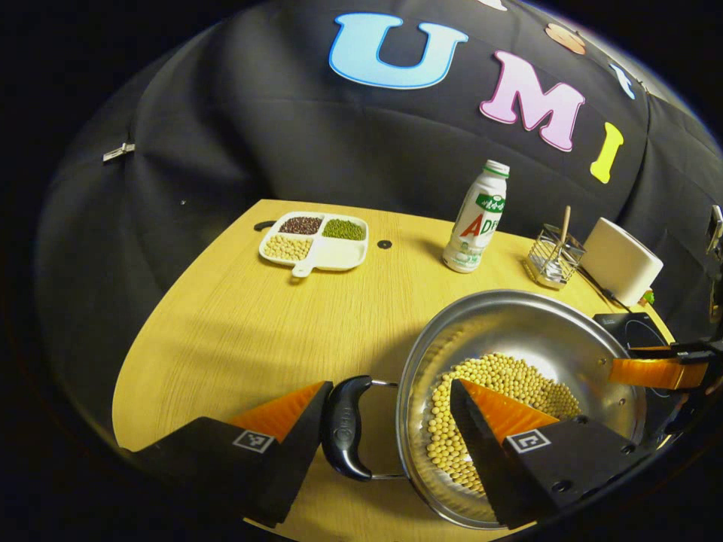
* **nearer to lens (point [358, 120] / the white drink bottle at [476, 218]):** The white drink bottle at [476, 218]
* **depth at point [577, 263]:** 31.3 cm
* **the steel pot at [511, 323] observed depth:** 22.0 cm
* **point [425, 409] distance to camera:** 17.7 cm
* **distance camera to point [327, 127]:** 44.6 cm
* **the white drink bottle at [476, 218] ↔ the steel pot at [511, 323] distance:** 17.8 cm
